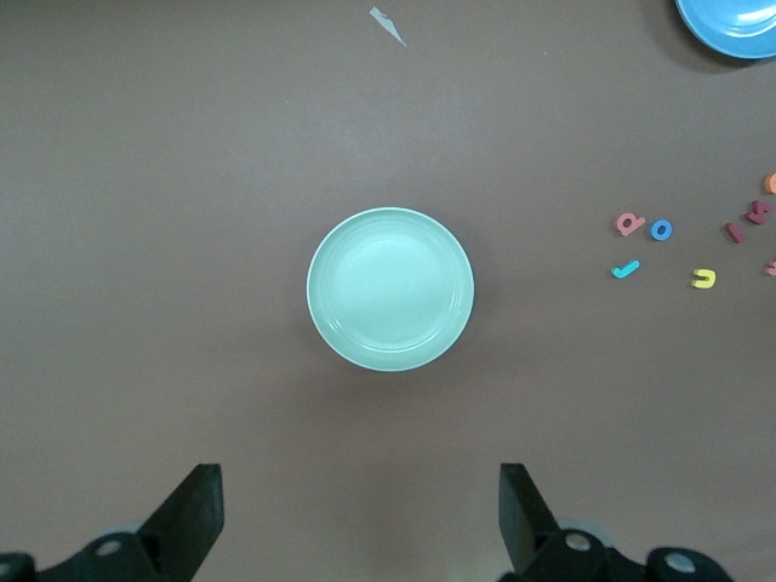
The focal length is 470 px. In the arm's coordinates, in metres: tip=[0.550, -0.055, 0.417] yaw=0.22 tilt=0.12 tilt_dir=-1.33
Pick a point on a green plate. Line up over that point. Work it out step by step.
Green plate: at (389, 278)
Going straight down, the gripper lands at: (382, 275)
Offset right in the picture ≈ 0.010 m
Offset up in the picture ≈ -0.003 m
Picture right, in the arm's axes = (cos(yaw), sin(yaw)) = (cos(0.22), sin(0.22)) = (0.976, 0.218)
Picture up, in the arm's axes = (-sin(yaw), cos(yaw)) = (-0.218, 0.976)
Move = offset right × picture right + offset up × picture up = 0.010 × (0.976, 0.218) + (-0.003) × (-0.218, 0.976) = (0.010, -0.001) m
Goal = tip + move = (0.550, -0.055) + (0.010, -0.001) = (0.560, -0.056) m
Length of the move = √(0.010² + (-0.001)²) = 0.010 m
Lined up already (within 0.02 m)? 0.010 < 0.02, so yes
